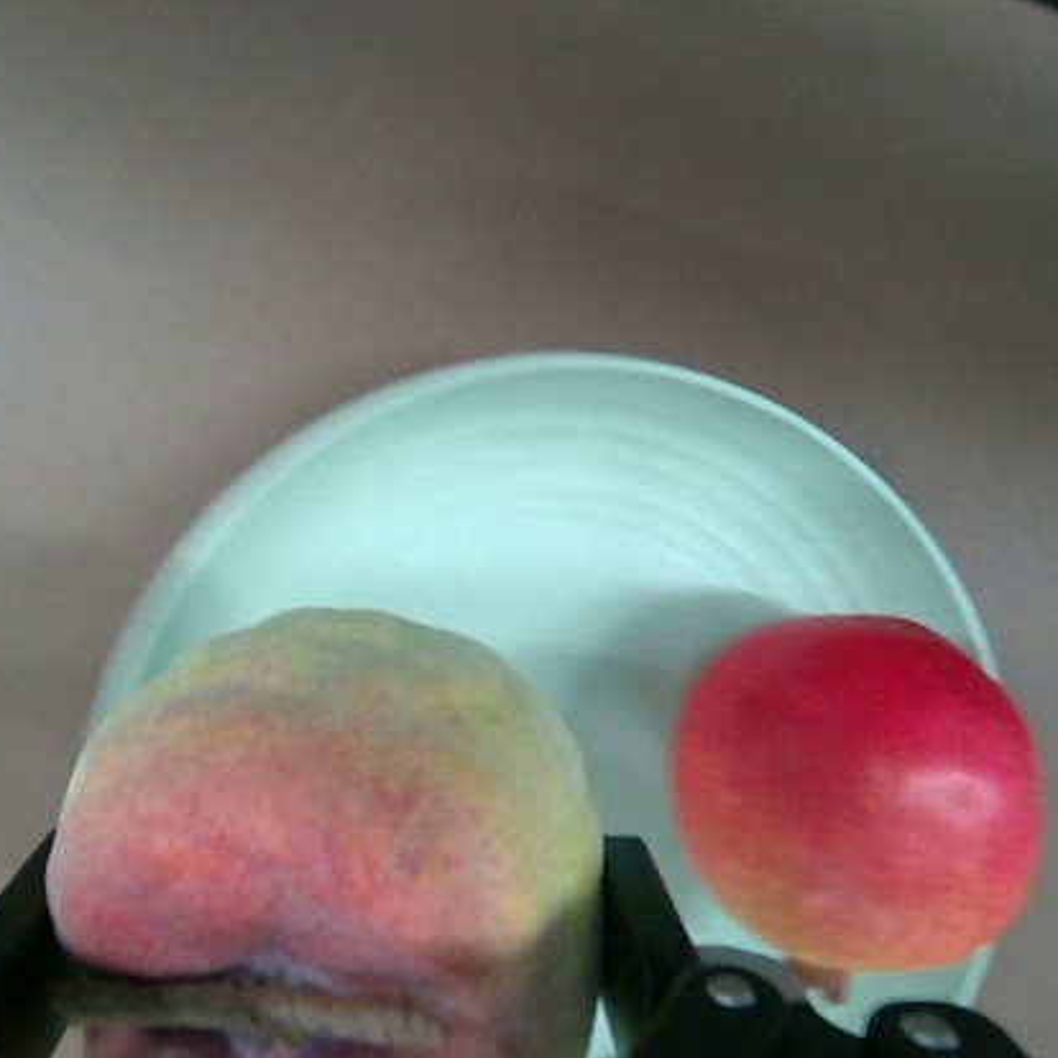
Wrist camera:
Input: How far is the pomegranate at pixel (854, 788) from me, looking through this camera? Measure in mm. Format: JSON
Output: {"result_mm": 204}
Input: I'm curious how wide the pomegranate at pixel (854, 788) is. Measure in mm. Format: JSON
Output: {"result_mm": 77}
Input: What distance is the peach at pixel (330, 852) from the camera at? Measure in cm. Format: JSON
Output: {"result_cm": 11.9}
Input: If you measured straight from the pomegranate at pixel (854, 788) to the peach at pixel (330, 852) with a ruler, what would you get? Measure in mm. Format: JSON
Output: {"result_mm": 133}
